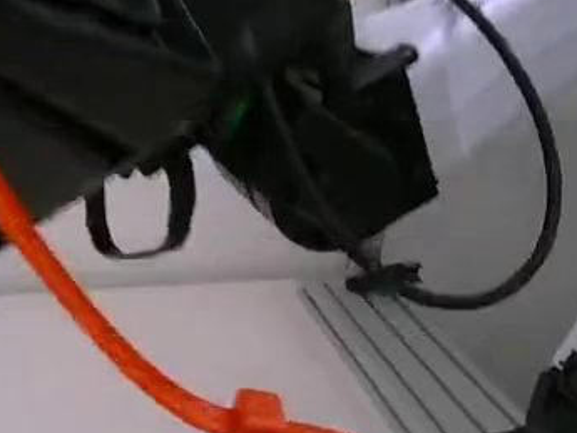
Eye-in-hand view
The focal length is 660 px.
<question>Estimate how far from the lens the point at <398, 144> is.
A. 11.4 centimetres B. 49.8 centimetres C. 23.9 centimetres D. 5.5 centimetres</question>
<answer>C</answer>
<question>depth of the point at <552, 25>
A. 15.6 centimetres B. 26.7 centimetres C. 45.9 centimetres D. 78.6 centimetres</question>
<answer>B</answer>
<question>Is the point at <353, 427> farther from the camera than the point at <512, 77>?
A. No B. Yes</question>
<answer>B</answer>
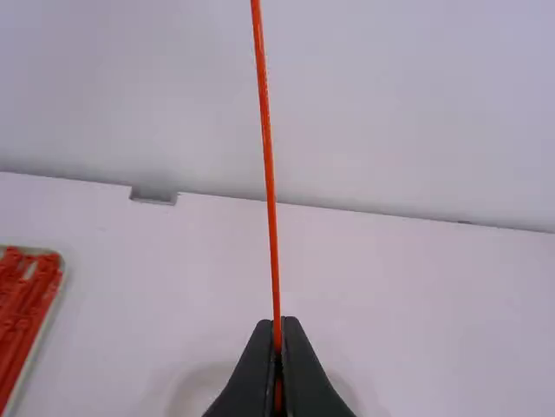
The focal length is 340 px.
<question>Estimate how far from the lens the point at <471, 344> is.
A. 26.0 centimetres B. 45.1 centimetres</question>
<answer>B</answer>
<question>depth of the point at <531, 214>
A. 131.2 centimetres B. 67.6 centimetres</question>
<answer>B</answer>
<question>Is the point at <81, 320> farther from the camera than the point at <94, 184>?
A. Yes B. No</question>
<answer>B</answer>
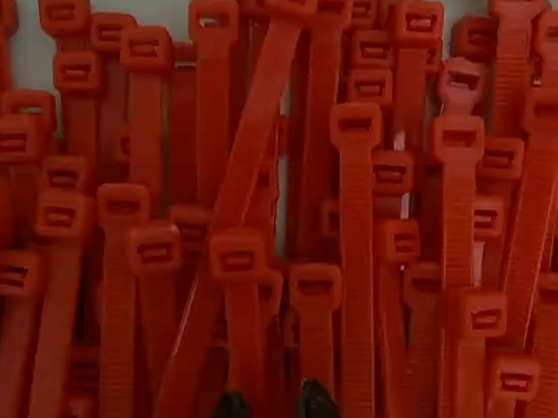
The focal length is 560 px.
<question>Estimate how far from the lens the point at <100, 334> is.
A. 2.7 centimetres B. 1.4 centimetres C. 9.9 centimetres D. 5.1 centimetres</question>
<answer>C</answer>
<question>depth of the point at <400, 47>
A. 28.4 centimetres B. 11.1 centimetres C. 17.8 centimetres</question>
<answer>B</answer>
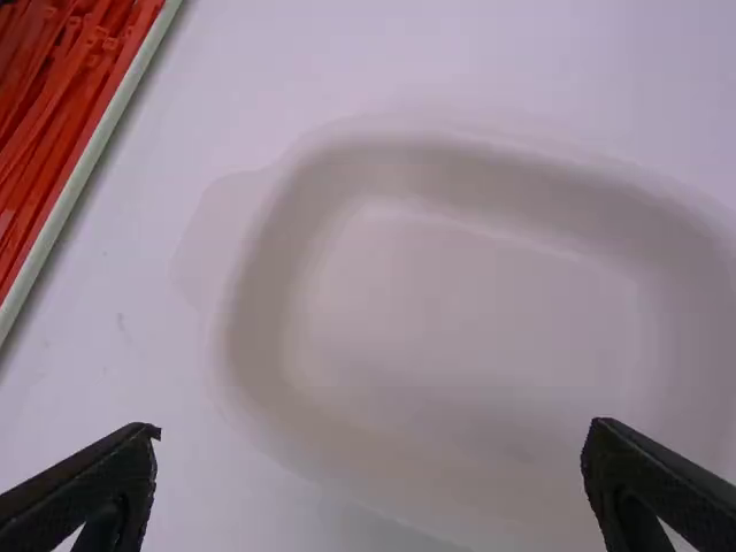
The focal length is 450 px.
<question>Estimate how far from the lens the white dish @ <460, 151> is.
A. 8.6 centimetres B. 19.0 centimetres</question>
<answer>B</answer>
<question>depth of the point at <224, 276>
A. 75.9 centimetres B. 18.1 centimetres C. 29.2 centimetres D. 47.1 centimetres</question>
<answer>B</answer>
